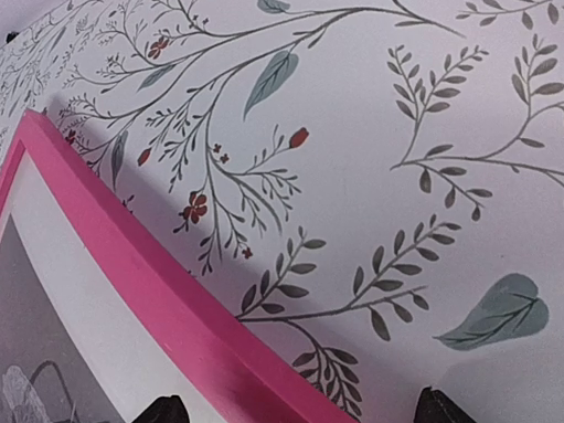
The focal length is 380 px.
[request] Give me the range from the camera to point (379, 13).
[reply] 13 centimetres
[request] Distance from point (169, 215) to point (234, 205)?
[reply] 4 centimetres
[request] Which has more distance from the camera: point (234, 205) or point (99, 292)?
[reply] point (99, 292)
